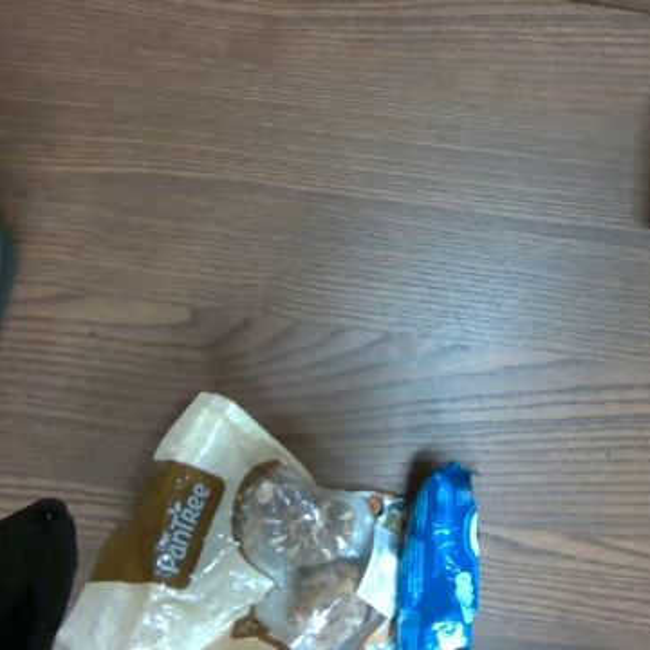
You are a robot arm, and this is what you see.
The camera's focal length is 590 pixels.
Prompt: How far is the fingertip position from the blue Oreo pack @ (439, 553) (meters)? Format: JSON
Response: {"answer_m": 0.276}

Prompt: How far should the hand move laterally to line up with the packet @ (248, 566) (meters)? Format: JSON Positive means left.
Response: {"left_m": 0.077}

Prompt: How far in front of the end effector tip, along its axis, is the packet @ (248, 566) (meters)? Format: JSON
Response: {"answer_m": 0.179}

